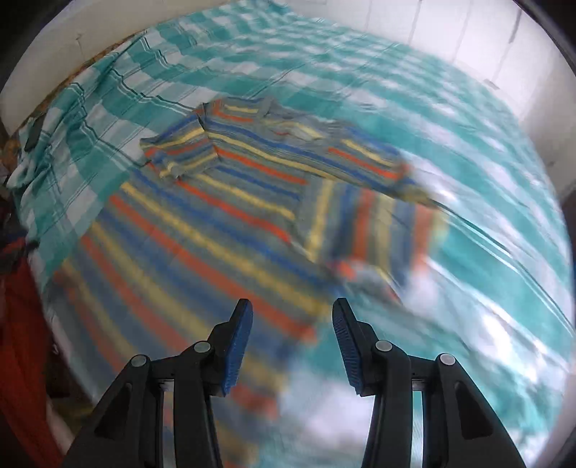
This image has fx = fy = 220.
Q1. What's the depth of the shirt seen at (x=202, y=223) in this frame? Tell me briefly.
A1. 25.8 centimetres.

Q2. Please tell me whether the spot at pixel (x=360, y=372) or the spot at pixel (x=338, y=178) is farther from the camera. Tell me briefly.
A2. That's the spot at pixel (x=338, y=178).

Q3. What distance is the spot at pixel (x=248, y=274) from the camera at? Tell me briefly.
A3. Somewhere near 23.0 centimetres.

